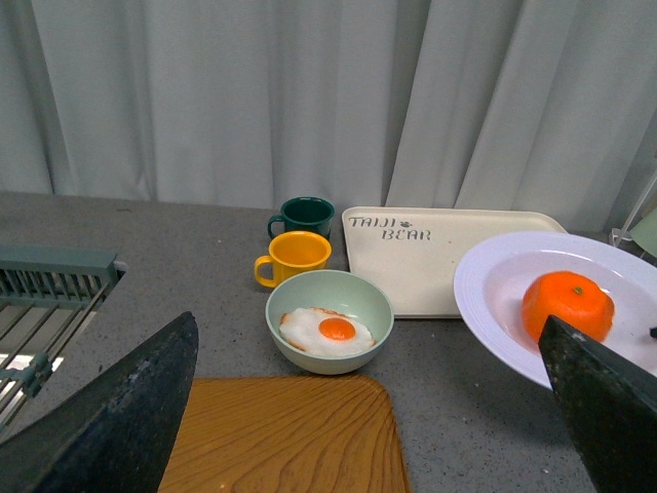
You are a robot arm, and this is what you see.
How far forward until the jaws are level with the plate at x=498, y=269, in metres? Projected onto the approach axis, the distance from the fingertips to the plate at x=498, y=269 comes to 0.286 metres.
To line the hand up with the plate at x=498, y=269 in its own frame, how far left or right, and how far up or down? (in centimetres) The alignment correction needed for the plate at x=498, y=269 in gripper coordinates is 17.1 centimetres to the right and 16.5 centimetres down.
